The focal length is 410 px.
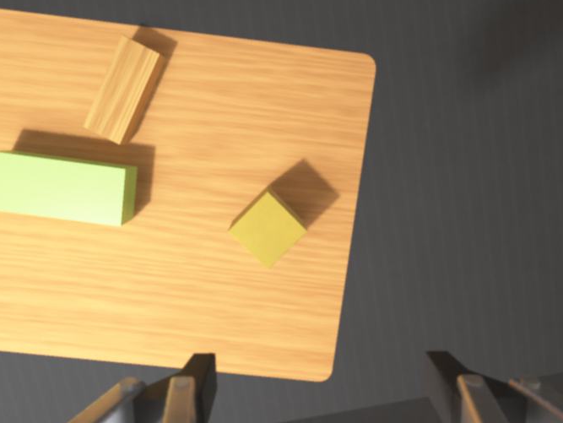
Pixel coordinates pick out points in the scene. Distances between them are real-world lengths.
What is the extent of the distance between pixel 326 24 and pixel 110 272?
249mm

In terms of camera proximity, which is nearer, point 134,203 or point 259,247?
point 259,247

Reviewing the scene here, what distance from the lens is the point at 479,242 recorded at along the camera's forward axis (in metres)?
0.330

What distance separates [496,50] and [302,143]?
15.7cm

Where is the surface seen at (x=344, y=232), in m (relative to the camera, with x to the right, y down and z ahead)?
(0.049, 0.016, 0.325)

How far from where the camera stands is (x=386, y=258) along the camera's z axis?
33.0 cm

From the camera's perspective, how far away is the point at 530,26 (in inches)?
11.98

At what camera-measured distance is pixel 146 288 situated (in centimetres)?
32.7

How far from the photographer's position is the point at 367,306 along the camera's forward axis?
1.103 ft

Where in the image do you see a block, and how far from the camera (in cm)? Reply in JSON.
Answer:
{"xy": [267, 227], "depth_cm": 28.3}

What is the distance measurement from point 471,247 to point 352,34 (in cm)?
18.8

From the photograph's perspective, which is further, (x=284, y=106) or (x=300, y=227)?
(x=284, y=106)

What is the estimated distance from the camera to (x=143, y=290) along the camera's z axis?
1.074ft

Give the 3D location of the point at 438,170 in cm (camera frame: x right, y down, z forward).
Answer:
(12.0, -3.1, 32.0)

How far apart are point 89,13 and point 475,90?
11.30 inches

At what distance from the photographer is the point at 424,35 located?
30.3 centimetres

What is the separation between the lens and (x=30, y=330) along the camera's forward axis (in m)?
0.330
